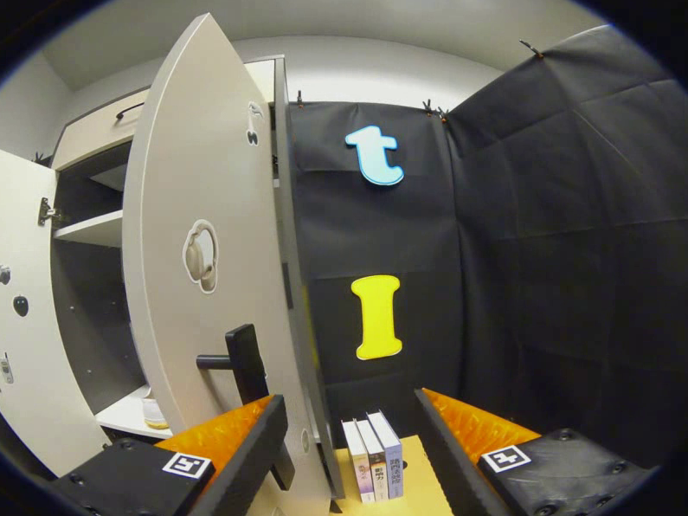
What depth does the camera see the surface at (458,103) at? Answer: ~112.8 centimeters
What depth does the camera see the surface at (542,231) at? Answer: ~65.8 centimeters
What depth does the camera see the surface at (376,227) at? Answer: ~95.1 centimeters
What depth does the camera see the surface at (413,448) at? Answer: ~68.2 centimeters
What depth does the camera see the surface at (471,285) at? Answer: ~96.3 centimeters
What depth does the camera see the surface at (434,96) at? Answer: ~109.8 centimeters
